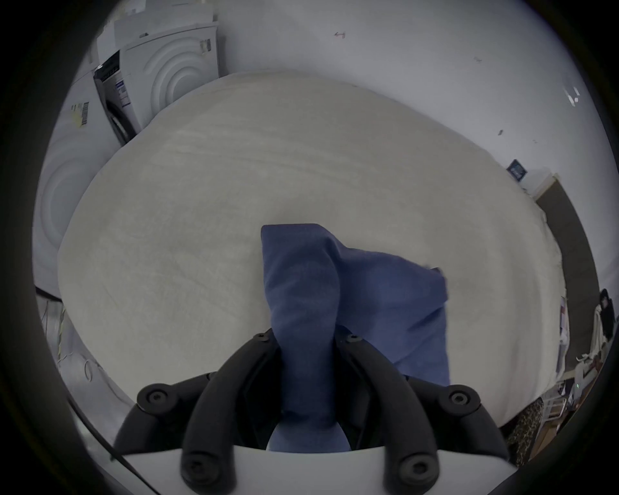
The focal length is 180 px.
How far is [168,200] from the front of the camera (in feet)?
0.705

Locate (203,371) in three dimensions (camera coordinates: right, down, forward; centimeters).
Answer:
(-10.6, 12.3, 13.4)

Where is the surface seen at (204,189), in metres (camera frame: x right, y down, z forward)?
(-0.153, -0.086, 0.229)

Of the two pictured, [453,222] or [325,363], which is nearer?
[325,363]

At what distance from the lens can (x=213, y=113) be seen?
0.335 metres

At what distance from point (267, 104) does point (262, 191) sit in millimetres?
324

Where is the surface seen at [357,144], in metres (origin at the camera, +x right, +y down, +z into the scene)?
(0.093, -0.205, 0.317)

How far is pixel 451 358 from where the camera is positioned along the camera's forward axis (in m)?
0.165

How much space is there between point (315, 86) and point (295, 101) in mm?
221

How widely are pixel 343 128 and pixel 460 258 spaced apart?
34.5cm

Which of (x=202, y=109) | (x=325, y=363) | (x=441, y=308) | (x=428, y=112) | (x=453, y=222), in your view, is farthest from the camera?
(x=428, y=112)

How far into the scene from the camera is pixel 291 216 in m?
0.224

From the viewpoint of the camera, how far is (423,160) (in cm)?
33.7

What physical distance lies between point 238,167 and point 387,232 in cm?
24.2

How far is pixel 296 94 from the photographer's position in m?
0.422

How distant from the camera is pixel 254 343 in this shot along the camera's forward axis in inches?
3.22

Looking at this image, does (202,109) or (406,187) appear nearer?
(406,187)

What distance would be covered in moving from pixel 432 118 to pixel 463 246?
2.857 feet

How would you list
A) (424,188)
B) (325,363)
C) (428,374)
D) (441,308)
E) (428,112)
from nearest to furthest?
(325,363) < (428,374) < (441,308) < (424,188) < (428,112)

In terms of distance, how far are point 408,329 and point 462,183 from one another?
0.406 meters

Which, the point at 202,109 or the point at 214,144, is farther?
the point at 202,109

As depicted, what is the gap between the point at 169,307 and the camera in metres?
0.157

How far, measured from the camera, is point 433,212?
0.871 feet
